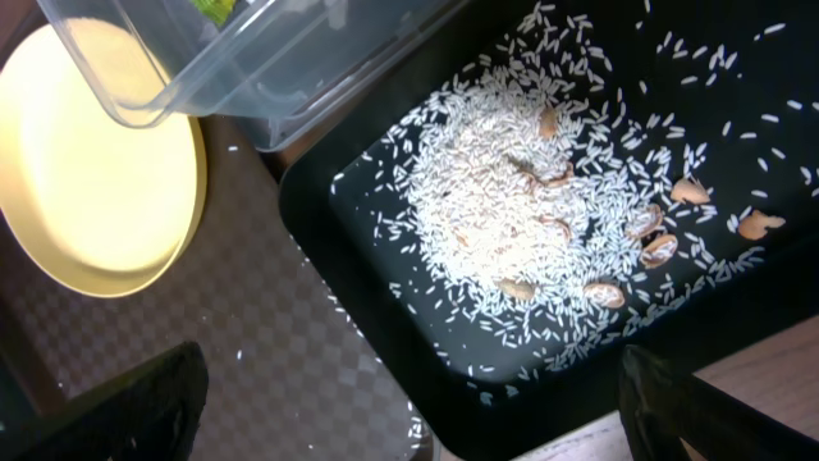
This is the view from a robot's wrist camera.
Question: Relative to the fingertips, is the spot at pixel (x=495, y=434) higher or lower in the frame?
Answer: The spot at pixel (x=495, y=434) is lower in the frame.

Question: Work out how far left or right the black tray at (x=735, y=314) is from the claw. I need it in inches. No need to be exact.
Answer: 6 in right, roughly.

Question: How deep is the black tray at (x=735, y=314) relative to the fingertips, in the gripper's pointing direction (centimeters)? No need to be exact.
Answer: Something like 8 cm.

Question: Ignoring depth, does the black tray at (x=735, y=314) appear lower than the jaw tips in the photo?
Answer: No.

